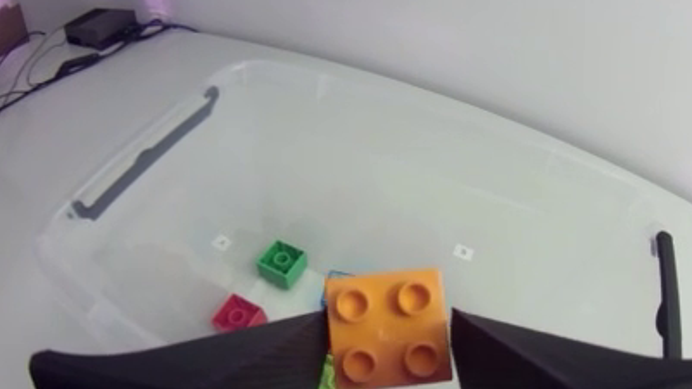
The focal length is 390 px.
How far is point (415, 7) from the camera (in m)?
0.508
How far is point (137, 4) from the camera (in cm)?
72.4
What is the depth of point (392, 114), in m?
0.223
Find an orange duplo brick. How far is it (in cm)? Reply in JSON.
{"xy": [389, 327], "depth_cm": 12.3}
